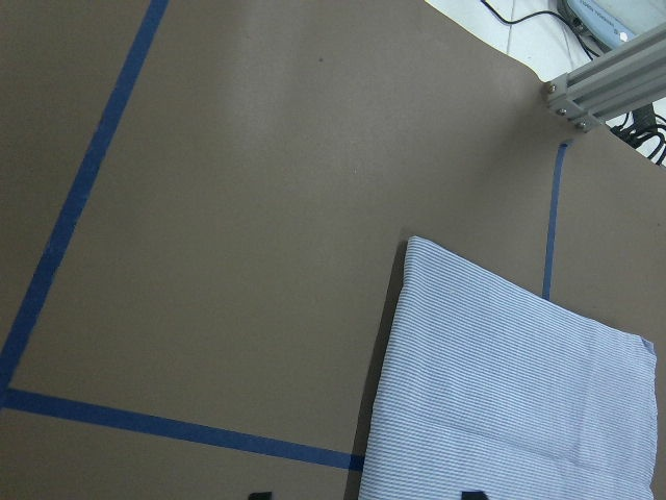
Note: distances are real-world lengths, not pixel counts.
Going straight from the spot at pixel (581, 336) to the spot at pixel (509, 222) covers 0.135 m.
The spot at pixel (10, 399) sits 0.248 m from the camera.
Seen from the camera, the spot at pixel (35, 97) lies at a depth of 0.278 m.
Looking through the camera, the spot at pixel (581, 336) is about 0.470 m away.
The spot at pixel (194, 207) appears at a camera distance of 0.311 m.
